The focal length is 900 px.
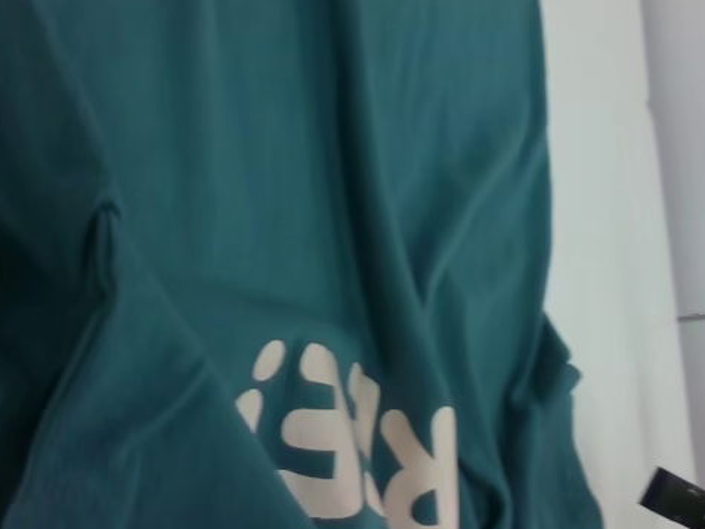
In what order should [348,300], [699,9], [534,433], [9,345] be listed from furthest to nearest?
[699,9]
[534,433]
[348,300]
[9,345]

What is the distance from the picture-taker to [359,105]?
334 mm

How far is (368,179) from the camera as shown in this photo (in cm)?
33.0

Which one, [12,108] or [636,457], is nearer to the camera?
[12,108]

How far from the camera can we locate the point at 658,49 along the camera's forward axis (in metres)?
0.91

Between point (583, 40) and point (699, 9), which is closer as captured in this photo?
point (583, 40)

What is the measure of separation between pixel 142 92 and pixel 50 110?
0.05 m

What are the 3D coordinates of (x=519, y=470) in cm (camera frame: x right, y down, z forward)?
(7.6, 9.4, 41.3)

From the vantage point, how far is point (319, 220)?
322mm

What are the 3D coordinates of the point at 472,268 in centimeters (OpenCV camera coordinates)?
(5.6, 0.2, 42.7)

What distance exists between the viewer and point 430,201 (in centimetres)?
40.0

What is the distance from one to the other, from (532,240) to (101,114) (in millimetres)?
314

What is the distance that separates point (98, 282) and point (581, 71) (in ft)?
1.81

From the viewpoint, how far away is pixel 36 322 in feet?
0.64

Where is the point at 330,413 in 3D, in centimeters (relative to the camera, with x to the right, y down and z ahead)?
(-0.7, 4.8, 28.7)

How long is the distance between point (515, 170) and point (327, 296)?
219 mm

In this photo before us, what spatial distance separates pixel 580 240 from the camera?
0.62 metres

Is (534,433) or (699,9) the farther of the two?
(699,9)

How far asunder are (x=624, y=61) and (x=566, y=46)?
0.18 meters

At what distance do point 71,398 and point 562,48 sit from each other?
1.748 feet

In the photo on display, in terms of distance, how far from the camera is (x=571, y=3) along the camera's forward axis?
27.00 inches

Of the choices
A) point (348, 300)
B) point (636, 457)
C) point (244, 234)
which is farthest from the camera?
point (636, 457)

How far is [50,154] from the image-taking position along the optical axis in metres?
0.20
